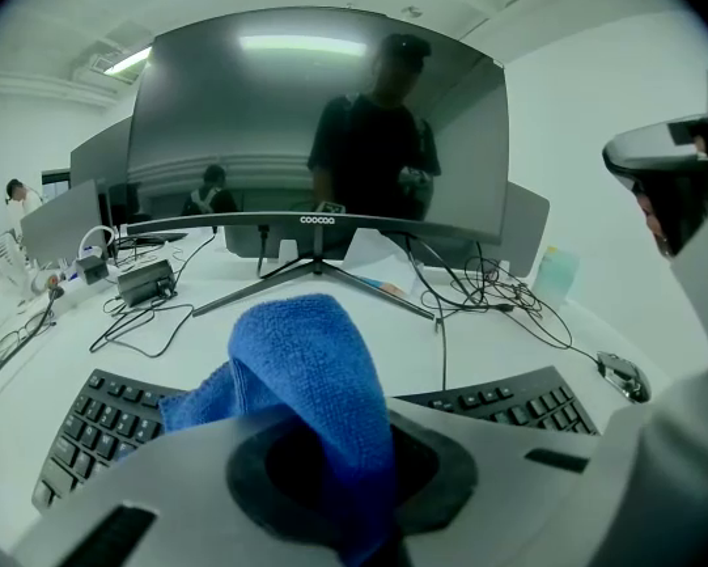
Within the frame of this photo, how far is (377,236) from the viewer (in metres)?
0.335

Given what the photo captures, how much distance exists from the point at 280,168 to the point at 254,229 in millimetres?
193

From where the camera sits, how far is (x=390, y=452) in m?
0.062

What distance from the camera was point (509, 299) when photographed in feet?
1.168

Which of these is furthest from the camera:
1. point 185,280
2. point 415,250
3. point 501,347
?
point 415,250

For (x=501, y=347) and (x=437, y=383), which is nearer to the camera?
(x=437, y=383)

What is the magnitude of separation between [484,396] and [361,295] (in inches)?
8.72

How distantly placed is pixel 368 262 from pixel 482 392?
245mm

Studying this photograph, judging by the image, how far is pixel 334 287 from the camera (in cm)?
32.7

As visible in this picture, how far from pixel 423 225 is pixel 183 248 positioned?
66.1cm

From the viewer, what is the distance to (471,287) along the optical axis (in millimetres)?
381

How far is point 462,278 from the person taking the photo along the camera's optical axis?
41.8 cm

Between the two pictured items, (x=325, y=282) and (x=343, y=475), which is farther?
(x=325, y=282)

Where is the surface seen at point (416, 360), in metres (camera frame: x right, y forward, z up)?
(0.067, 0.194, -0.081)

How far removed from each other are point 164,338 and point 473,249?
0.590 m

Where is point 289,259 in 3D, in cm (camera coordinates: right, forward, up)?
(-13.3, 39.8, 5.0)

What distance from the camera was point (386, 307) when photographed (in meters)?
0.288

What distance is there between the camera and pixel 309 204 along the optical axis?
0.242 m

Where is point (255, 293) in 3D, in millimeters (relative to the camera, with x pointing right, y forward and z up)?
(-149, 279, -15)

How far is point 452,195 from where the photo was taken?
0.268 m

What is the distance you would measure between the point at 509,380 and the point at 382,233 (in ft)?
0.916

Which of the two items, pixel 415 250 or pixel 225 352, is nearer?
pixel 225 352

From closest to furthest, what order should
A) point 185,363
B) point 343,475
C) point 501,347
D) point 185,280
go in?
point 343,475 → point 185,363 → point 501,347 → point 185,280
